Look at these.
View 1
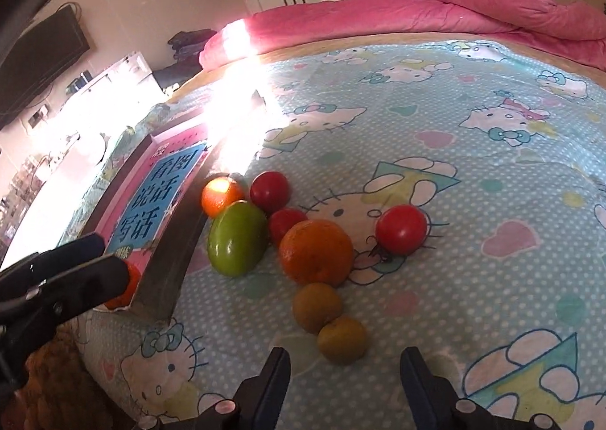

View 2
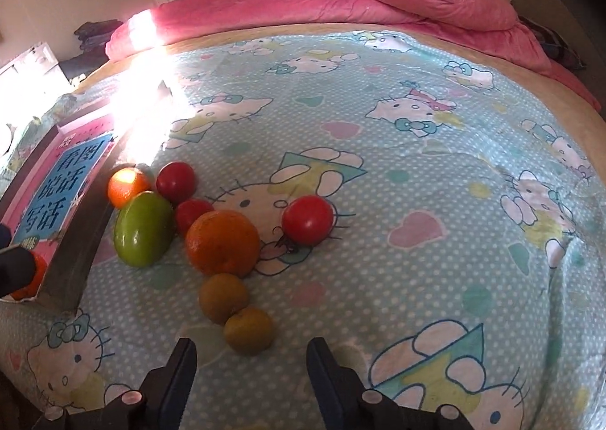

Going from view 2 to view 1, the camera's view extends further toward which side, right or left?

left

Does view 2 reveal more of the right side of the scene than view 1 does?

yes

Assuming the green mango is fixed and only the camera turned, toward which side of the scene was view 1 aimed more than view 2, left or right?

left

